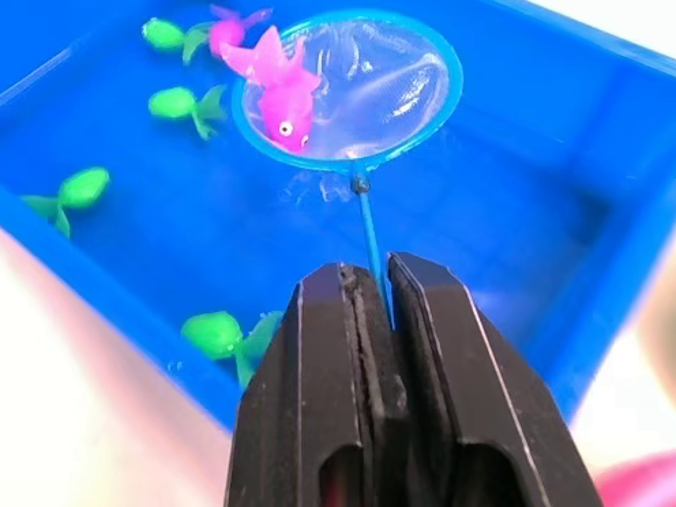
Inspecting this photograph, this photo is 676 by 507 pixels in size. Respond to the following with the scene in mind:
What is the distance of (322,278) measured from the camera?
0.078 meters

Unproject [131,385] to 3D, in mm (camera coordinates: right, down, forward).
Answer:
(-88, 56, 227)

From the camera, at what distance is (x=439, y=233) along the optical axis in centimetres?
24.6

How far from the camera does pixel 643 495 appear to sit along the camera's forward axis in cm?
14.4

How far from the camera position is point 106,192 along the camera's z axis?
0.858ft

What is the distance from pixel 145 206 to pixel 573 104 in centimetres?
19.9

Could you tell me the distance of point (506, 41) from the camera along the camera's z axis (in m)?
0.225

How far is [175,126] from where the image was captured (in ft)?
0.926

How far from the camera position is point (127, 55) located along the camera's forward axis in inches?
12.03

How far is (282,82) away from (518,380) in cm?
14.6

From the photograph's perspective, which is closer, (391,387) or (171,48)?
(391,387)

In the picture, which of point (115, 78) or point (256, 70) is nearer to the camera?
point (256, 70)

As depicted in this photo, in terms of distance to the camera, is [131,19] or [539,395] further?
[131,19]

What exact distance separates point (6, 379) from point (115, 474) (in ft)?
0.226

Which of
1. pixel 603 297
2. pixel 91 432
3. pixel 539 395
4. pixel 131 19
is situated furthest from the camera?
pixel 131 19

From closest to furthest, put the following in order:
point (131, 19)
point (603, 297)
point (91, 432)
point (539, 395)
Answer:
point (539, 395)
point (603, 297)
point (91, 432)
point (131, 19)

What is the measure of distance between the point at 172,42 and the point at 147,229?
4.71 inches

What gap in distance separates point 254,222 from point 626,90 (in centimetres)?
16.6

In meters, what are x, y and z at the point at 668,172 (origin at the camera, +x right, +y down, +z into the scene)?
(0.118, -0.029, 0.191)

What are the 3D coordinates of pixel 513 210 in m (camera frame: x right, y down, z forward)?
(0.081, -0.020, 0.248)

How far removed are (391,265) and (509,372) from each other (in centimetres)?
3.0

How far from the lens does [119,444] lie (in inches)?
8.55

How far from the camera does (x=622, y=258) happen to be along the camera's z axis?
166 millimetres
